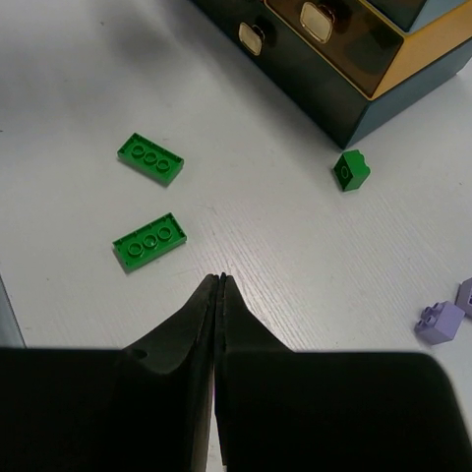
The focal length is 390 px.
If the lavender lego at [440, 320] tows the green lego at [162, 235] behind it, which way is the pair heading in the image, right or left?
right
Placing cropped thumbnails of the lavender lego at [440, 320] and the green lego at [162, 235] side by side in their original left-to-right order, which would be at the left end, the lavender lego at [440, 320] or the green lego at [162, 235]?
the green lego
Suppose you tipped the photo onto its side so its top edge faced right. Which of the green lego at [162, 235] or the lavender lego at [440, 320] would sit nearer the right edge?
the green lego
Which is safer from a crop that removes the top part of the photo, the lavender lego at [440, 320] or the green lego at [162, 235]?
the lavender lego
